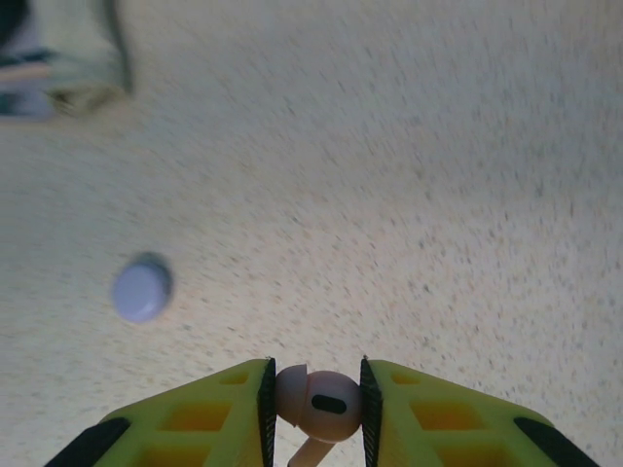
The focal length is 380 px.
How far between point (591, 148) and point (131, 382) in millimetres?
387

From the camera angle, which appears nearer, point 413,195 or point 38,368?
point 413,195

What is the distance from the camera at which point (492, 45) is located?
291mm

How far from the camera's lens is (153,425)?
6.1cm

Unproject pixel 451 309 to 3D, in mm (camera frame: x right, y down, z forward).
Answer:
(95, 50, 261)

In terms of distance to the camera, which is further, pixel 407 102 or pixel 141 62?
pixel 141 62

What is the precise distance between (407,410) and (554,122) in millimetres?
279

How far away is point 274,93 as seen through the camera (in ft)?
1.085

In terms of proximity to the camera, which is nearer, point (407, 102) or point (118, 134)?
point (407, 102)

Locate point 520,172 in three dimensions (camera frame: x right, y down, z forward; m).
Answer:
(0.147, -0.046, 0.268)

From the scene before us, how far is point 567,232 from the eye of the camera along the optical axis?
0.253 metres

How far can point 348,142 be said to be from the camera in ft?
0.999

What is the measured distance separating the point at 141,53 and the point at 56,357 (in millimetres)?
299

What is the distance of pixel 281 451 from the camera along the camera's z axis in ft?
0.885

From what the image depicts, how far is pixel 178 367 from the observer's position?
0.990 ft

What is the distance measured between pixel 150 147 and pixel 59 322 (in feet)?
0.583

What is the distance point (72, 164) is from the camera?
371 mm

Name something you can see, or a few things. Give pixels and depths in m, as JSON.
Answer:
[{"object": "pink earbud", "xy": [321, 404], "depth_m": 0.083}]
